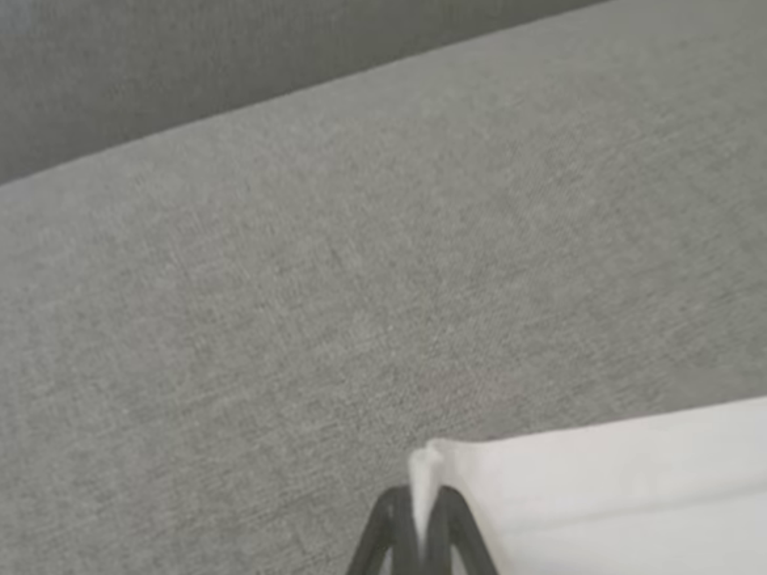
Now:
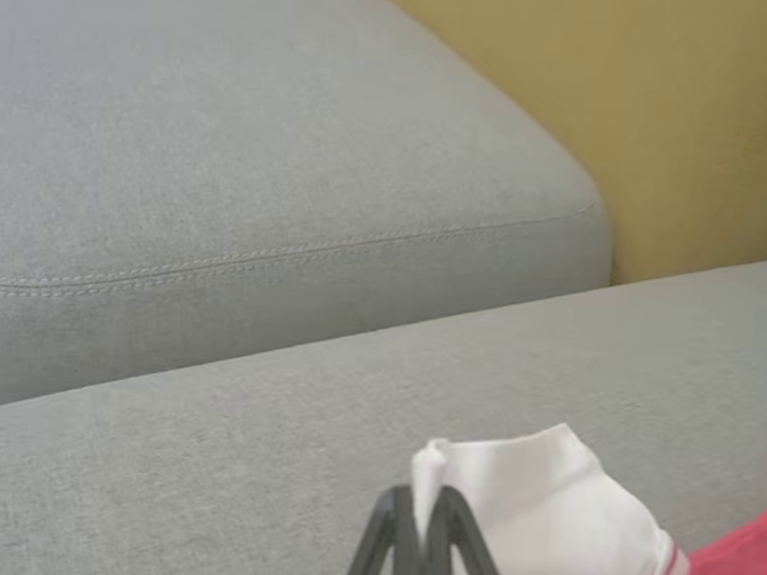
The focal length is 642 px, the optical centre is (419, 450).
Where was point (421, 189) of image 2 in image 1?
out of view
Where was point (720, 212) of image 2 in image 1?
out of view
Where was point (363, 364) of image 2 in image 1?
[569, 85]
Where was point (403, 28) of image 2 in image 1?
out of view
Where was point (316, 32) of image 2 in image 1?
out of view
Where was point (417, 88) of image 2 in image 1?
out of view
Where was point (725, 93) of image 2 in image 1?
out of view
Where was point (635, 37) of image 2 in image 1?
out of view
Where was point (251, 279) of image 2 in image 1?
out of view
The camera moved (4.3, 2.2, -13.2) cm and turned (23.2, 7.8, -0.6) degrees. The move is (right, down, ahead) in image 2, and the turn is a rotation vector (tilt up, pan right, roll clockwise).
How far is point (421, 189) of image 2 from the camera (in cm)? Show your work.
Same point in image 1: out of view, so can't triangulate
Estimated depth ≈ 49.5 cm
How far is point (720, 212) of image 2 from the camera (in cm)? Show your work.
Same point in image 1: out of view, so can't triangulate
Estimated depth ≈ 57.4 cm
